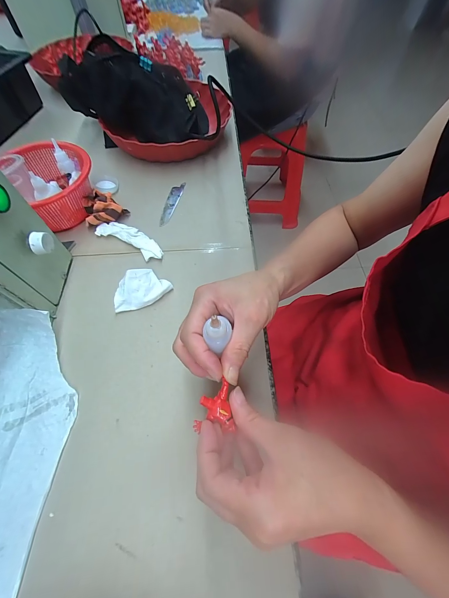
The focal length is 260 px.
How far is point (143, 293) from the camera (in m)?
0.333
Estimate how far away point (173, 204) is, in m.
0.445
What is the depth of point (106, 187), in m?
0.452
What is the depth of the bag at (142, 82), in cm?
48.4
